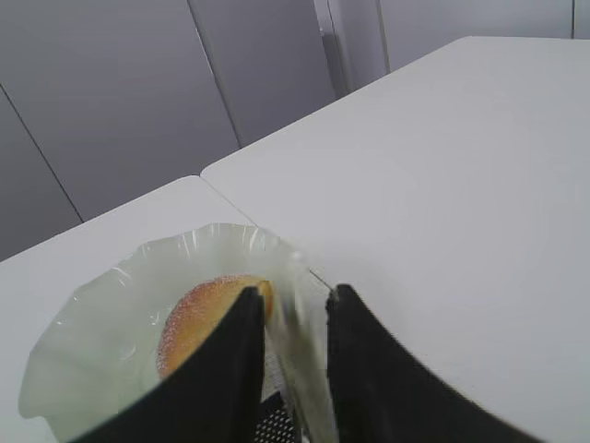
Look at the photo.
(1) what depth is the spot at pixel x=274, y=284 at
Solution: 0.370 m
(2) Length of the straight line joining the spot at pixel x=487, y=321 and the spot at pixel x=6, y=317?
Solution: 0.488 m
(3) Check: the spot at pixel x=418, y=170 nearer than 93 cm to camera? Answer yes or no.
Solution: Yes
